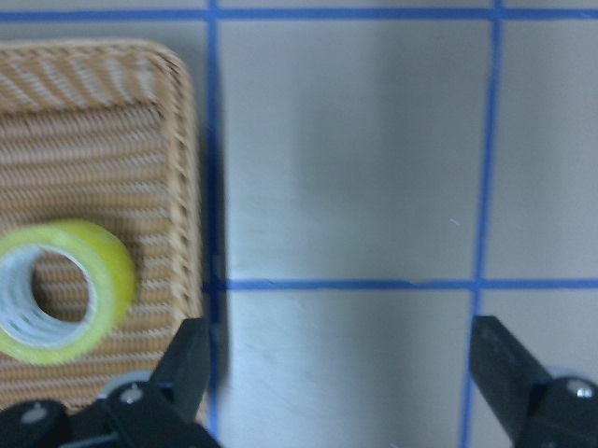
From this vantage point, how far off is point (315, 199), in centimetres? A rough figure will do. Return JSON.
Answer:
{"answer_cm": 38}
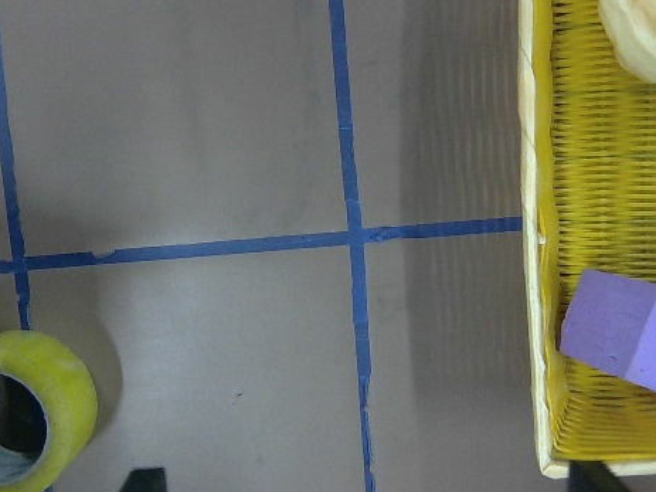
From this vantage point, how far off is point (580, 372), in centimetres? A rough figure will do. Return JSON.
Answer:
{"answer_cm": 46}
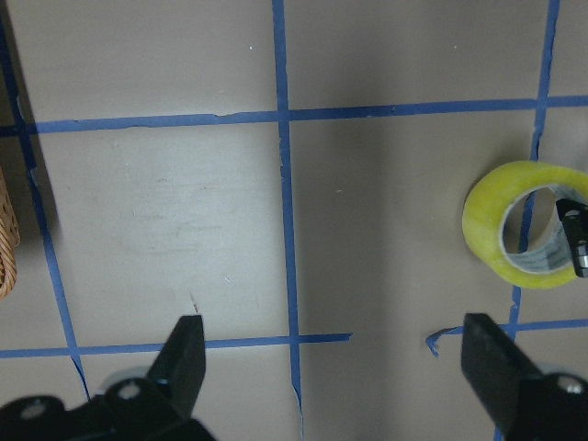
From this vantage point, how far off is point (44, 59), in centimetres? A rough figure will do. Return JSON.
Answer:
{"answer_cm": 37}
